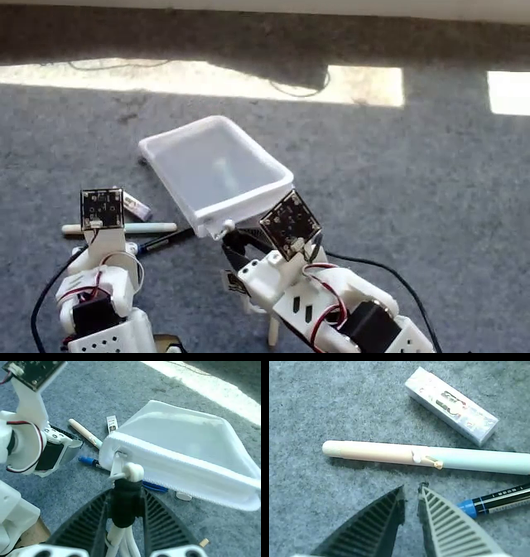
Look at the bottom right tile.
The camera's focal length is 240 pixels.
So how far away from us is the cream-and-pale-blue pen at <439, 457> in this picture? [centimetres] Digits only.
14.6
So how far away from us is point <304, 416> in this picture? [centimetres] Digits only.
19.3
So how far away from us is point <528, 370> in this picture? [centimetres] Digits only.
15.3
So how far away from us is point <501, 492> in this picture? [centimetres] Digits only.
13.5
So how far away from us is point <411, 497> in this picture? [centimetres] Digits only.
15.7
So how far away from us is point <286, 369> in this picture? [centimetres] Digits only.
20.7
